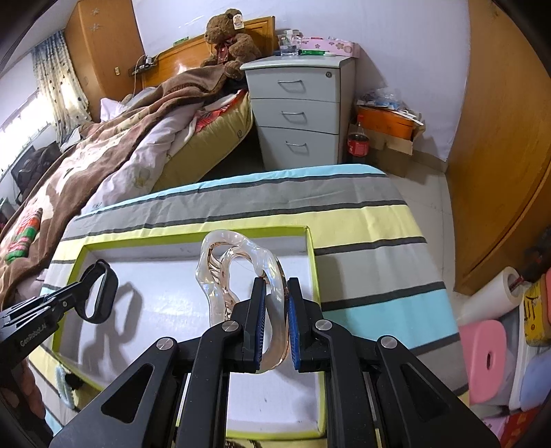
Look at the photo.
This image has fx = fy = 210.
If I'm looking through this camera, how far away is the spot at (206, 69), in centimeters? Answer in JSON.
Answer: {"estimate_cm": 78.3}
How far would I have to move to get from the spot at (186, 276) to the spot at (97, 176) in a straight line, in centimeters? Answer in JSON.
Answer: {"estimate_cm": 62.6}
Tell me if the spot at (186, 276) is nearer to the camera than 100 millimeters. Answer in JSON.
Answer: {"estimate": false}
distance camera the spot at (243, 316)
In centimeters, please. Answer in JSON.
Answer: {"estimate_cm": 8.4}
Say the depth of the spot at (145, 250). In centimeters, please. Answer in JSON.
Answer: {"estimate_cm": 19.4}
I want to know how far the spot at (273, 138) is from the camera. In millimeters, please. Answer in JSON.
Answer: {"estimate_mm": 910}
